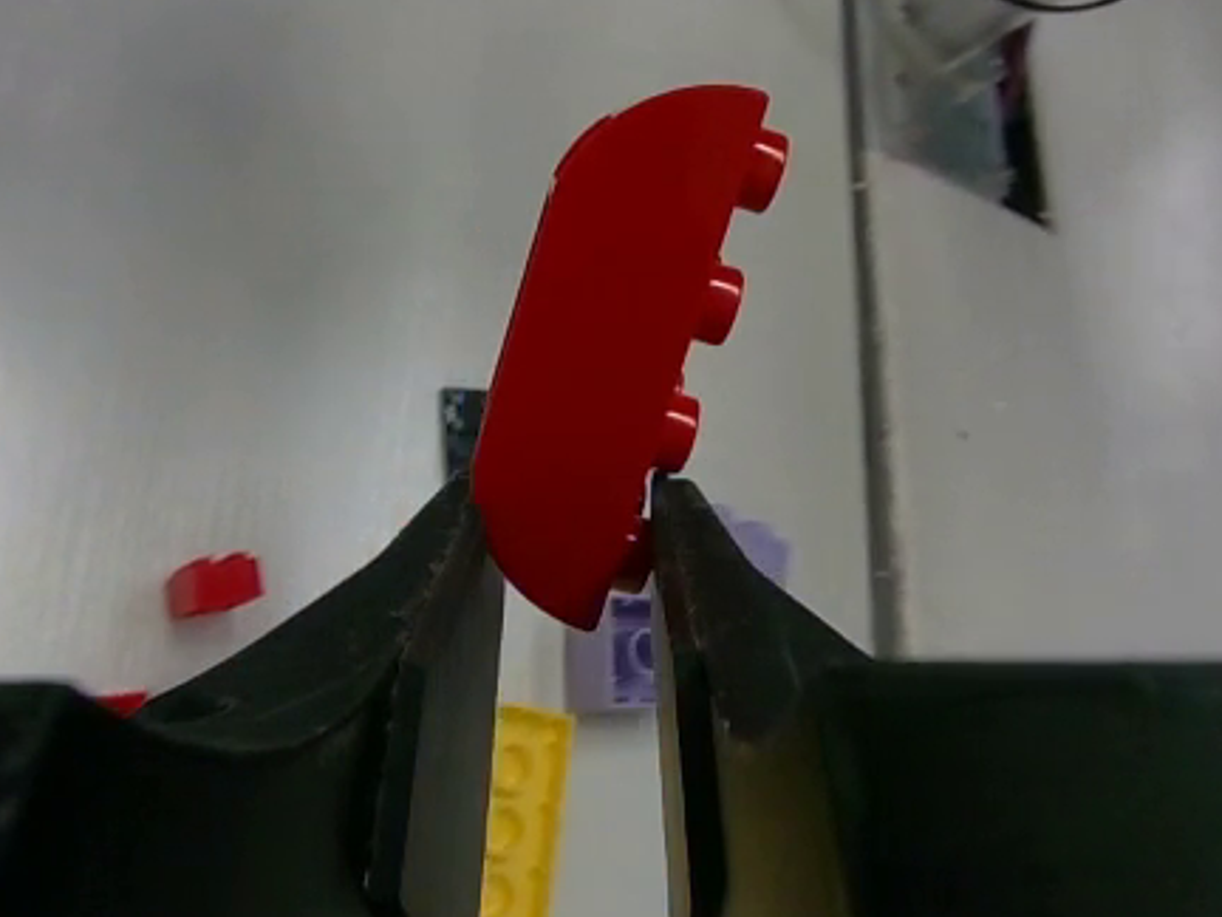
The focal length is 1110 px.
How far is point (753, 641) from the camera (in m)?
0.088
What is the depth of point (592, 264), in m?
0.119
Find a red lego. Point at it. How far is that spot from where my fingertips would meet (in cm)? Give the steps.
Where the fingertips would meet: at (577, 507), depth ≈ 14.9 cm
Red lego: at (626, 281), depth ≈ 12.0 cm
Ahead = object depth - fingertip depth = 12.0 - 14.9 = -2.9 cm
Right of the fingertips ≈ 0.7 cm
Down from the fingertips ≈ -2.8 cm
Distance = sqrt(ahead^2 + right^2 + down^2) = sqrt((-2.9)^2 + 0.7^2 + (-2.8)^2) = 4.1 cm
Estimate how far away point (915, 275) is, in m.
0.467
